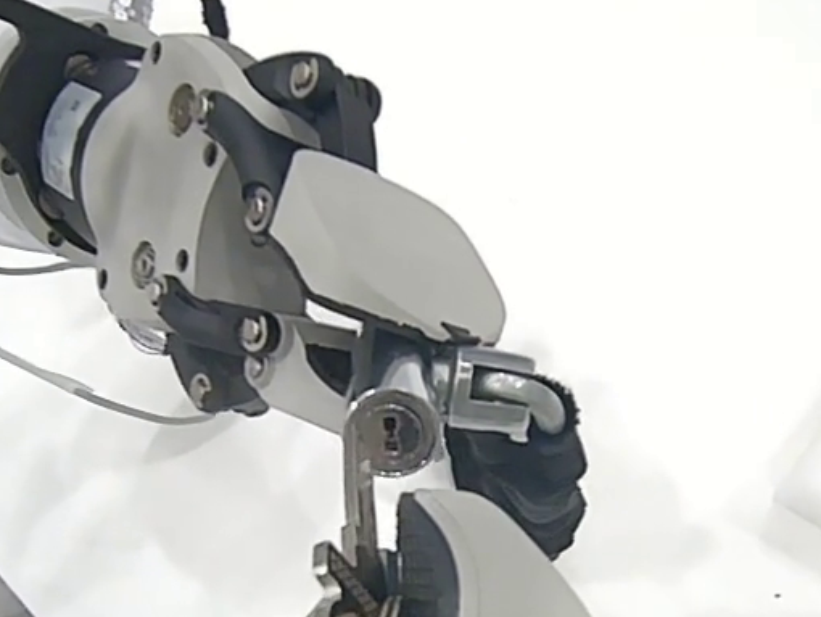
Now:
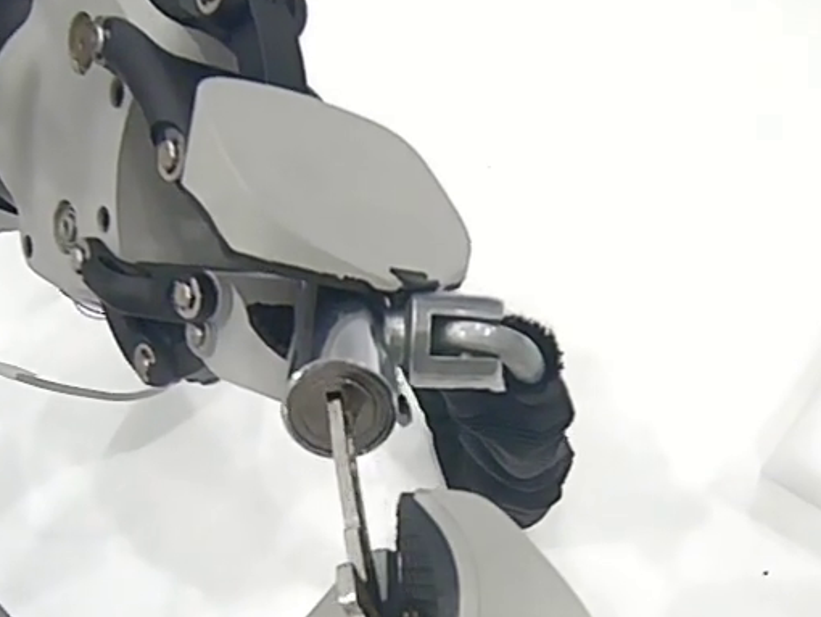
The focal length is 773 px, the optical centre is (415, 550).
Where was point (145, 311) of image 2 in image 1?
[211, 343]
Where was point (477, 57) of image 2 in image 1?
[503, 98]
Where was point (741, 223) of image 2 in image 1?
[755, 258]
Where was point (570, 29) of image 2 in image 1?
[593, 73]
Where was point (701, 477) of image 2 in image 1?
[714, 502]
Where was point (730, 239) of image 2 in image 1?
[744, 274]
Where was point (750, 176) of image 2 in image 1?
[764, 214]
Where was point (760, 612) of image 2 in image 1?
out of view
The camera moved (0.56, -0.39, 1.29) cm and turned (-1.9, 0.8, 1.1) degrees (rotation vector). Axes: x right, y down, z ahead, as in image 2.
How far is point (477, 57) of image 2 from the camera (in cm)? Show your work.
In image 1: (503, 98)
Lens distortion: too large to triangulate
Estimated depth ≈ 41.0 cm
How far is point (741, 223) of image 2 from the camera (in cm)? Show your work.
In image 1: (755, 258)
Lens distortion: too large to triangulate
Estimated depth ≈ 38.3 cm
